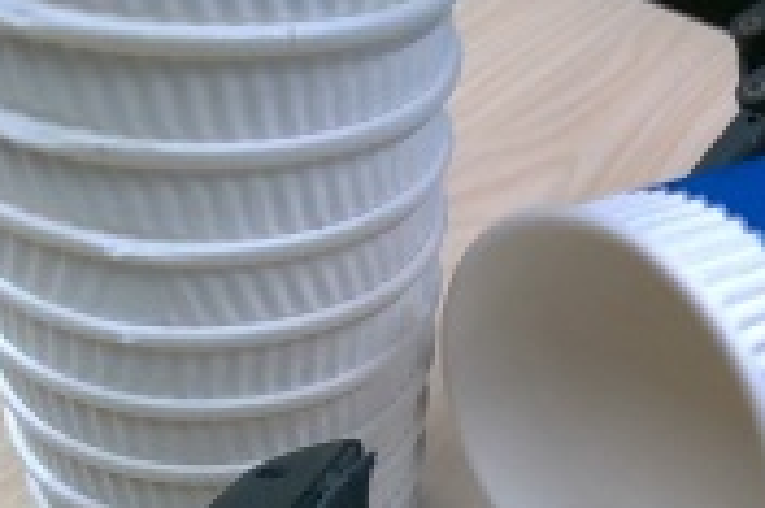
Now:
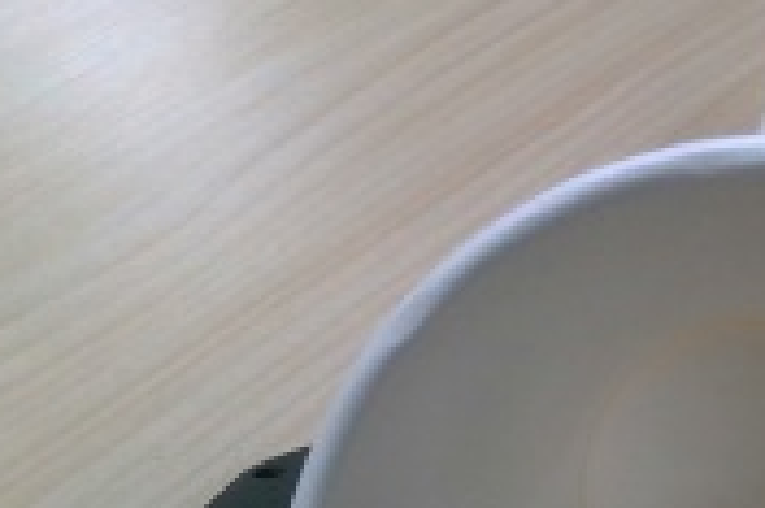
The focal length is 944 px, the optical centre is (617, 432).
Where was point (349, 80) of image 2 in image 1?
out of view
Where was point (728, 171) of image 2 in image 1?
moved
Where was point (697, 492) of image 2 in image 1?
out of view
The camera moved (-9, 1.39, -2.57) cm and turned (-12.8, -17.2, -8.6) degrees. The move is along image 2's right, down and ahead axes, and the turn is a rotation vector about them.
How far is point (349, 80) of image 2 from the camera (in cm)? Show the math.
Same point in image 1: out of view, so can't triangulate
Depth by eye ≈ 28.2 cm
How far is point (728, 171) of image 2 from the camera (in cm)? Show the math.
Same point in image 1: it moved, so can't triangulate
Depth by eye ≈ 7.0 cm
